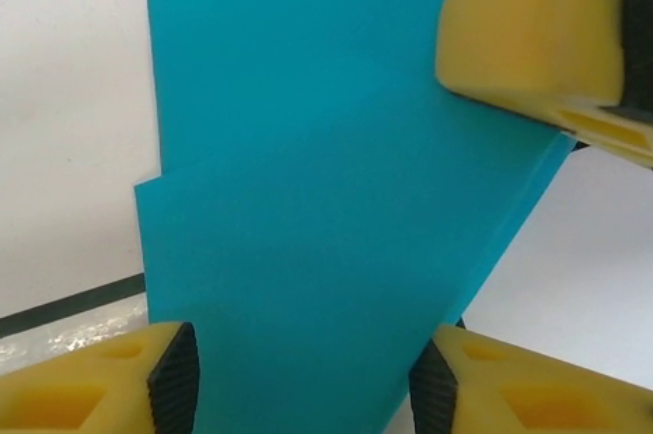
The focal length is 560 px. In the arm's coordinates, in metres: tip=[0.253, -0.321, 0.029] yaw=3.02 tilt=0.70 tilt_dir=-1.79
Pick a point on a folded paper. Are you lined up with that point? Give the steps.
Folded paper: at (313, 88)
Spot straight below the gripper: (295, 337)
Error right in the picture ~ 0.004 m
Error up in the picture ~ 0.053 m
Picture right, in the arm's axes = (cos(yaw), sin(yaw)) = (cos(3.02), sin(3.02)) = (-0.993, 0.121)
Picture up, in the arm's axes = (-sin(yaw), cos(yaw)) = (-0.121, -0.993)
Move = error right * picture right + error up * picture up = 0.004 * (-0.993, 0.121) + 0.053 * (-0.121, -0.993) = (-0.010, -0.052) m
Goal = tip + move = (0.253, -0.321) + (-0.010, -0.052) = (0.243, -0.373) m
Distance to move = sqrt((-0.010)**2 + (-0.052)**2) = 0.053 m
Lined up (within 0.02 m)? 0.053 >= 0.02, so no
